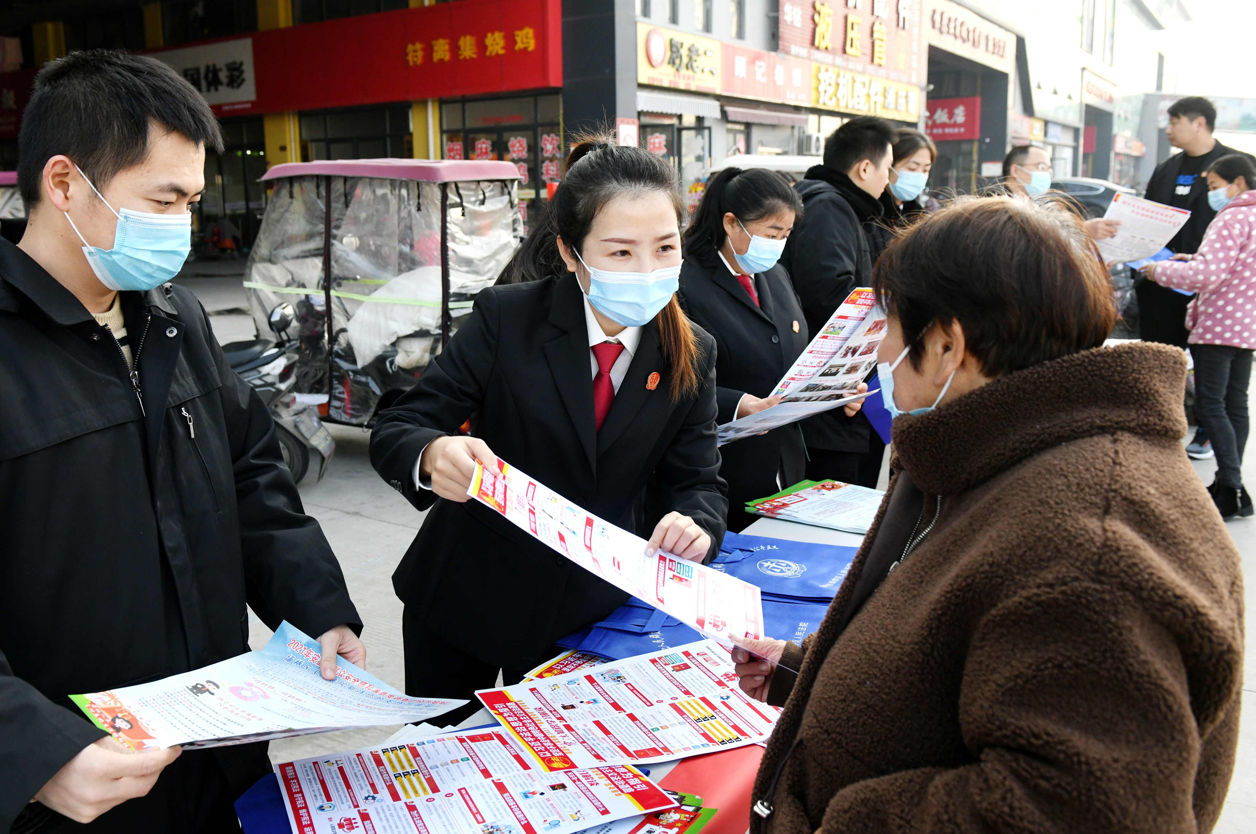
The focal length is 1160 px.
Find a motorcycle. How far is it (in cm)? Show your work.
Location: (280, 394)
Edges: (268, 317), (318, 479)
Size in pixels = sqrt((318 - 268)^2 + (479 - 317)^2) = 170 px
Real size ≈ 66.3 cm
Distance = focal length * real size / size in pixels = 1160 * 66.3 / 170 = 452.4 cm
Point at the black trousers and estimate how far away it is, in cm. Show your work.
Location: (447, 670)
Edges: (402, 639), (518, 682)
Size in pixels = sqrt((518 - 402)^2 + (682 - 639)^2) = 124 px
Real size ≈ 21.5 cm
Distance = focal length * real size / size in pixels = 1160 * 21.5 / 124 = 201.1 cm
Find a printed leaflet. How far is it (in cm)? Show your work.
Location: (251, 701)
Edges: (82, 708), (462, 701)
Size in pixels = sqrt((462 - 82)^2 + (708 - 701)^2) = 380 px
Real size ≈ 46.1 cm
Distance = focal length * real size / size in pixels = 1160 * 46.1 / 380 = 140.7 cm
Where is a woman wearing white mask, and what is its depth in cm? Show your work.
Location: (561, 425)
Edges: (446, 721), (657, 158)
Size in pixels = sqrt((657 - 446)^2 + (721 - 158)^2) = 601 px
Real size ≈ 100.2 cm
Distance = focal length * real size / size in pixels = 1160 * 100.2 / 601 = 193.4 cm
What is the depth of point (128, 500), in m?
1.510
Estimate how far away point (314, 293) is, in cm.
491.2
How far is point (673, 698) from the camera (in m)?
1.711
